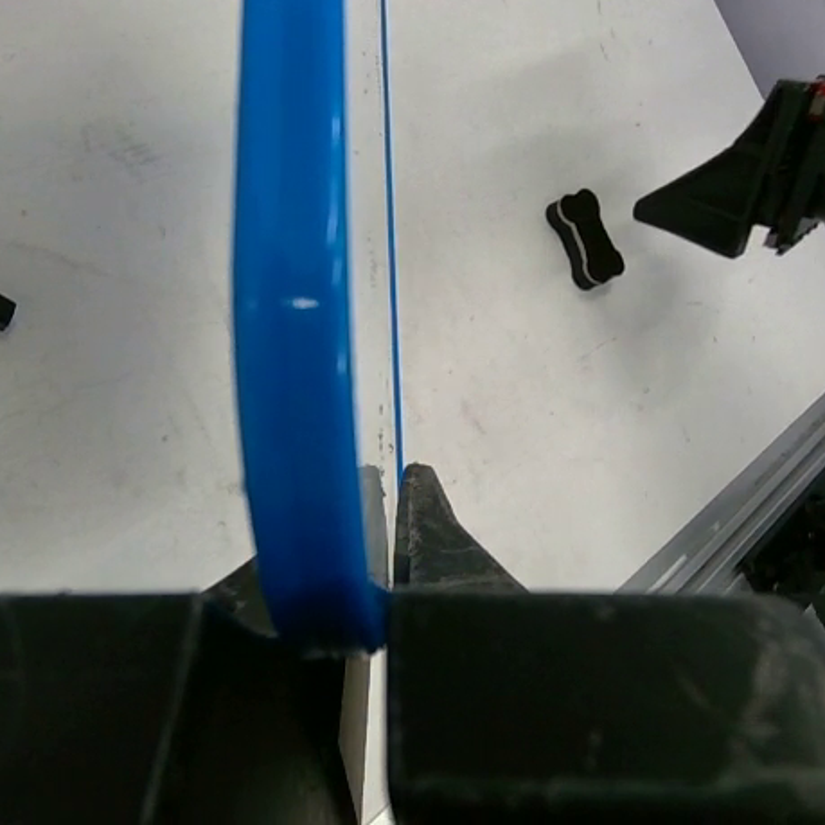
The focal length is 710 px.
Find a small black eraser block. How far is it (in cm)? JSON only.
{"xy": [597, 263], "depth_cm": 52.9}
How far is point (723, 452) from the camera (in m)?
0.585
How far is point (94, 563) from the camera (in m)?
0.355
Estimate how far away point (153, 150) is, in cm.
40.6
